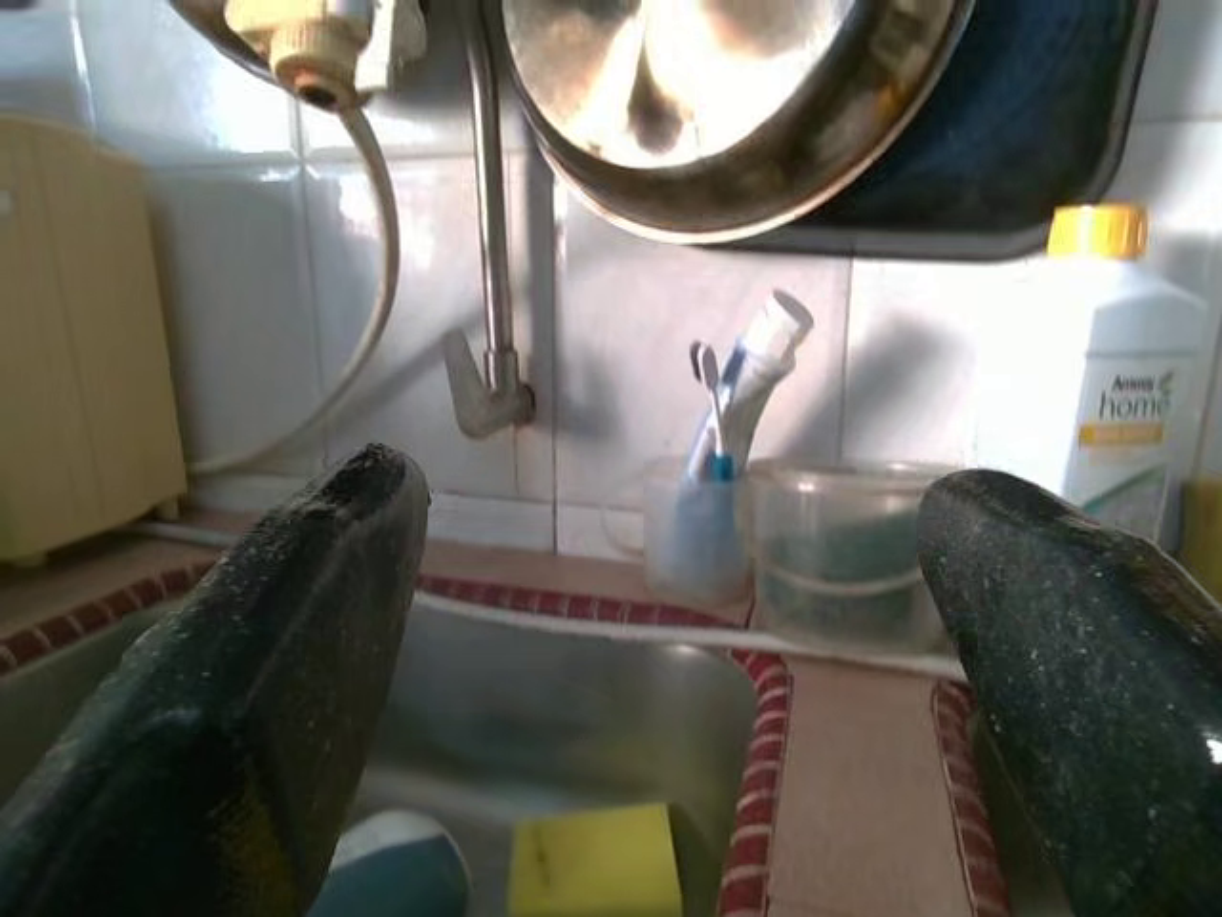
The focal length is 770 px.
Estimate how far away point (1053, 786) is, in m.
0.073
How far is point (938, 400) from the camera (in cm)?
45.8
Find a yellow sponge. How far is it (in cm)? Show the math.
Position in the image: (583, 864)
Edges: (512, 860), (674, 860)
Apparent size = 674 − 512 = 162 px
Actual size ≈ 9.3 cm
Depth = focal length × actual size / apparent size = 770 × 9.3 / 162 = 44.2 cm
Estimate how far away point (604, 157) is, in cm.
41.8
